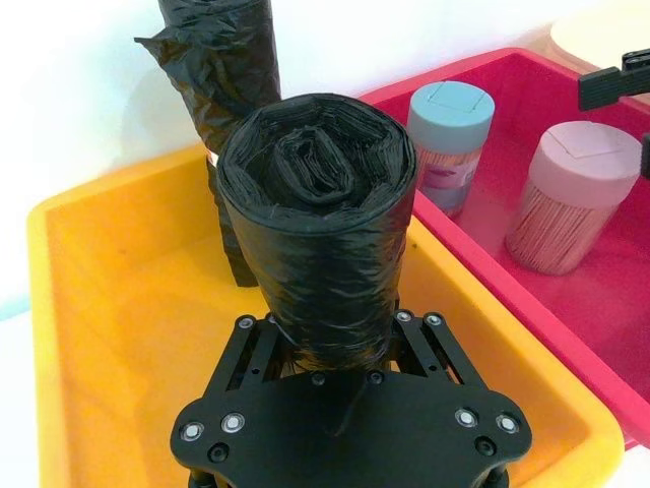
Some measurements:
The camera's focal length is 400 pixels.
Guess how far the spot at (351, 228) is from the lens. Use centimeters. About 8.3 centimeters from the camera.
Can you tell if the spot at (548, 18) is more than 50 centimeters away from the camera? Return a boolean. false
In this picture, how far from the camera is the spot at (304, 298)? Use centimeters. About 10.4 centimeters.
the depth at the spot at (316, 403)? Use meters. Depth: 0.105 meters.
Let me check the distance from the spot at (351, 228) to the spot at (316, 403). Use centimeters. approx 5.1 centimeters
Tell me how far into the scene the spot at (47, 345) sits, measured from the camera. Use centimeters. 16.5 centimeters or so.
